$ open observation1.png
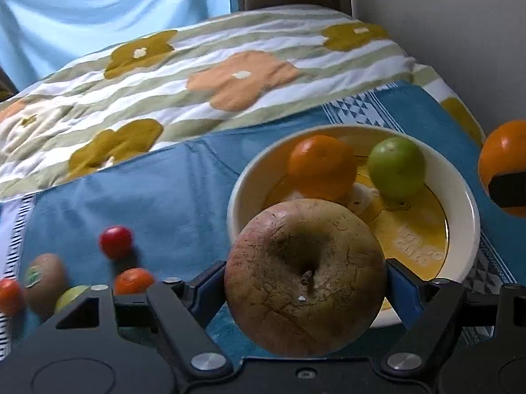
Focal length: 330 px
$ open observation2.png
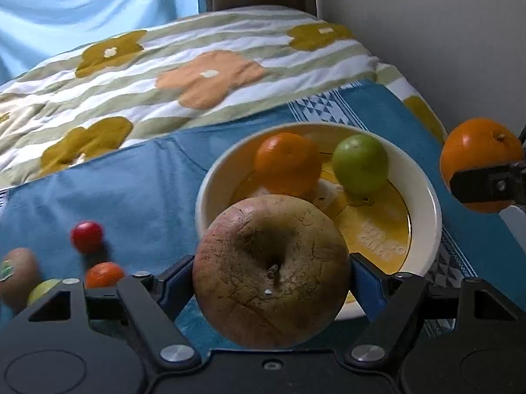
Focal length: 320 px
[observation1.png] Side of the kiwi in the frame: left.
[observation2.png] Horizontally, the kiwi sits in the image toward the left.
